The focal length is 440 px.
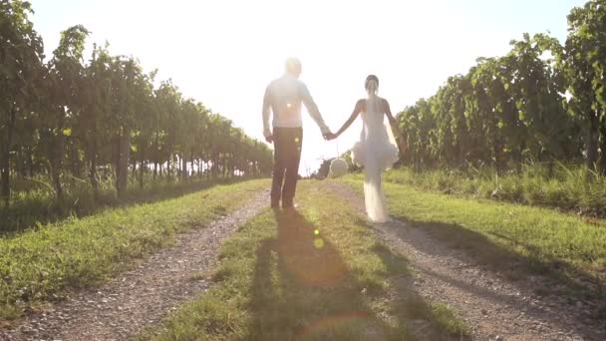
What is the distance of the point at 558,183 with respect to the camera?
10414 mm

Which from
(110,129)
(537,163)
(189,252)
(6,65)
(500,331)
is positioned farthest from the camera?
(110,129)

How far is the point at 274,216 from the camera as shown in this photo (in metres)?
8.24

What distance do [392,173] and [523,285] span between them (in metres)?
24.0

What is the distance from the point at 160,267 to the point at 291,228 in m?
2.30

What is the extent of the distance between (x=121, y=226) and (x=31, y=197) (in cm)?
544

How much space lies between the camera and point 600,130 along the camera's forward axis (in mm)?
10758

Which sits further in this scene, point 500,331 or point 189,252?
point 189,252

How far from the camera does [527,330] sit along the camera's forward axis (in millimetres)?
3381

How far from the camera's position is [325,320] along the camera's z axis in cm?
342

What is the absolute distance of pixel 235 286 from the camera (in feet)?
14.3

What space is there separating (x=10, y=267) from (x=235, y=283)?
8.99 feet

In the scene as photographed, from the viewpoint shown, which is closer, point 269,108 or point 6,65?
point 269,108

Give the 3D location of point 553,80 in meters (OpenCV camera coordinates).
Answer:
(7.70, -2.77, 13.51)

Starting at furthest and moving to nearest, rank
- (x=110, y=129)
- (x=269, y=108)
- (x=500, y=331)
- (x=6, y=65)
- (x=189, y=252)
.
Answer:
1. (x=110, y=129)
2. (x=6, y=65)
3. (x=269, y=108)
4. (x=189, y=252)
5. (x=500, y=331)

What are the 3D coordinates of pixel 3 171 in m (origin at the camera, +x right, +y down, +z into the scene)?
(-7.62, 0.04, 11.19)

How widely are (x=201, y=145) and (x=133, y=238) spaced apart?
30.9 m

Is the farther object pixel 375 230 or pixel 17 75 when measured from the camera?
pixel 17 75

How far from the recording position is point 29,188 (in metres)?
13.2

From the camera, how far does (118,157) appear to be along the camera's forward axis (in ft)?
58.1

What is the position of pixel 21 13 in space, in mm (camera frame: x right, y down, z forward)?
(-6690, -3730, 10453)

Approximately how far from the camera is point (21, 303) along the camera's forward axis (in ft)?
13.5

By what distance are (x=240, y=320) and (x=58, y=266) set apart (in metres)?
2.97
